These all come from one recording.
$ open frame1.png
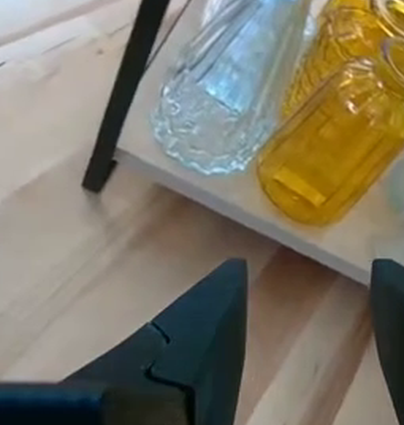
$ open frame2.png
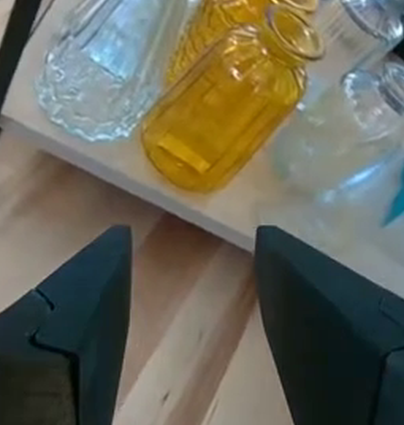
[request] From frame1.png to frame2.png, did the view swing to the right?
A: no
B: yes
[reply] B: yes
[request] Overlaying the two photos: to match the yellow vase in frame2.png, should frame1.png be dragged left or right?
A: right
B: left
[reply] B: left
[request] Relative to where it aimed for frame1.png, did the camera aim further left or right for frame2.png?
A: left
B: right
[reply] B: right
